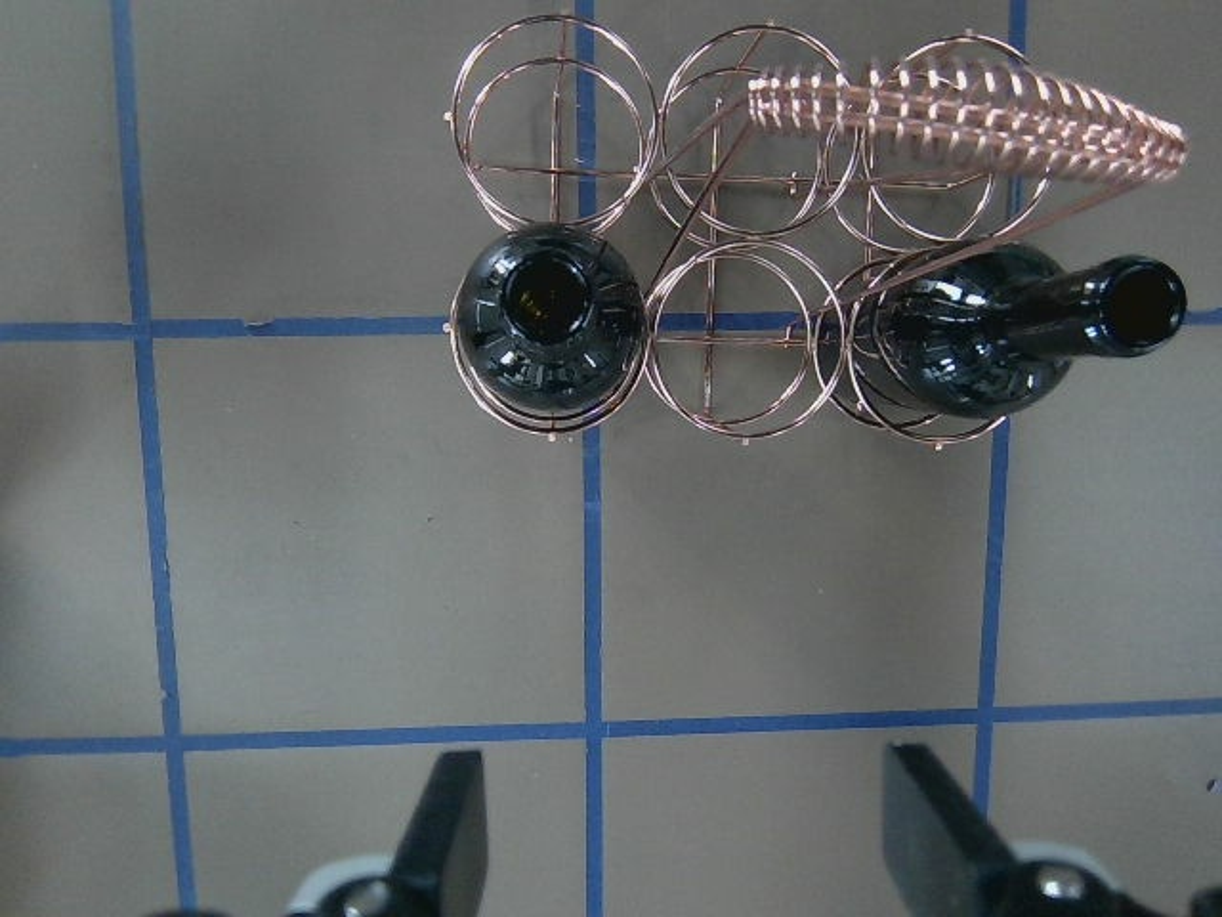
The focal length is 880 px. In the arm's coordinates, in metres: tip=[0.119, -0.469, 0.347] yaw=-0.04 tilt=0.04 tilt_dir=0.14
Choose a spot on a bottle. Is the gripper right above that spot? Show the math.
Bottle: at (982, 335)
Spot straight below the gripper: (612, 507)
Error right in the picture ~ 0.130 m
Error up in the picture ~ 0.087 m
Picture right, in the arm's axes = (cos(yaw), sin(yaw)) = (cos(-0.04), sin(-0.04)) = (0.999, -0.040)
Picture up, in the arm's axes = (-sin(yaw), cos(yaw)) = (0.040, 0.999)
Move = error right * picture right + error up * picture up = 0.130 * (0.999, -0.040) + 0.087 * (0.040, 0.999) = (0.133, 0.082) m
New position = tip + move = (0.119, -0.469) + (0.133, 0.082) = (0.252, -0.387) m
Distance to move = sqrt(0.133**2 + 0.082**2) = 0.156 m
Lined up (within 0.02 m)? 0.156 >= 0.02, so no
